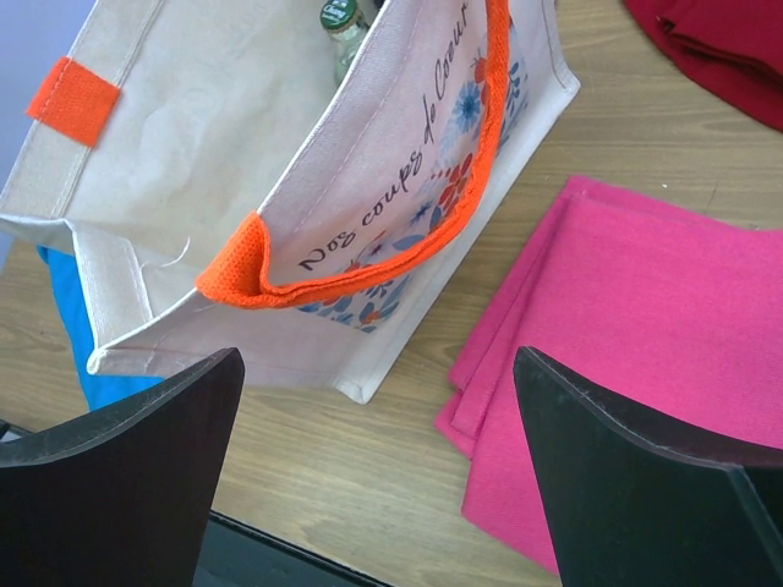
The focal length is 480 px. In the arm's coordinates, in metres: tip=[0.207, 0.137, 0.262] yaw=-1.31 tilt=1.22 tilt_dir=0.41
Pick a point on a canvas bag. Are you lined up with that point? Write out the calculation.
Canvas bag: pixel (360, 192)
Where the gripper would land if lowered vertically: (497, 411)
Error right in the image ≈ -0.030 m
Error up in the image ≈ 0.091 m
Image right, in the arm's axes = (cos(yaw), sin(yaw)) = (cos(-1.31), sin(-1.31)) = (0.258, -0.966)
Image up, in the arm's axes = (-sin(yaw), cos(yaw)) = (0.966, 0.258)
Move = error right * image right + error up * image up = -0.030 * (0.258, -0.966) + 0.091 * (0.966, 0.258) = (0.080, 0.052) m
Target = tip + move = (0.207, 0.137) + (0.080, 0.052) = (0.287, 0.189) m
Distance to move = sqrt(0.080^2 + 0.052^2) = 0.095 m
Lined up (within 0.02 m)? 0.095 >= 0.02, so no
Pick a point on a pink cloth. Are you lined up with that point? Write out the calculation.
Pink cloth: pixel (651, 296)
Where the gripper would land if lowered vertically: (497, 411)
Error right in the image ≈ 0.109 m
Error up in the image ≈ 0.072 m
Image right, in the arm's axes = (cos(yaw), sin(yaw)) = (cos(-1.31), sin(-1.31)) = (0.258, -0.966)
Image up, in the arm's axes = (-sin(yaw), cos(yaw)) = (0.966, 0.258)
Move = error right * image right + error up * image up = 0.109 * (0.258, -0.966) + 0.072 * (0.966, 0.258) = (0.098, -0.087) m
Target = tip + move = (0.207, 0.137) + (0.098, -0.087) = (0.305, 0.050) m
Distance to move = sqrt(0.098^2 + (-0.087)^2) = 0.131 m
Lined up (within 0.02 m)? 0.131 >= 0.02, so no
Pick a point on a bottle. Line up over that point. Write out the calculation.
Bottle: pixel (344, 21)
Where the gripper would land if lowered vertically: (497, 411)
Error right in the image ≈ -0.057 m
Error up in the image ≈ 0.240 m
Image right, in the arm's axes = (cos(yaw), sin(yaw)) = (cos(-1.31), sin(-1.31)) = (0.258, -0.966)
Image up, in the arm's axes = (-sin(yaw), cos(yaw)) = (0.966, 0.258)
Move = error right * image right + error up * image up = -0.057 * (0.258, -0.966) + 0.240 * (0.966, 0.258) = (0.217, 0.117) m
Target = tip + move = (0.207, 0.137) + (0.217, 0.117) = (0.424, 0.254) m
Distance to move = sqrt(0.217^2 + 0.117^2) = 0.247 m
Already lined up (within 0.02 m)? 0.247 >= 0.02, so no
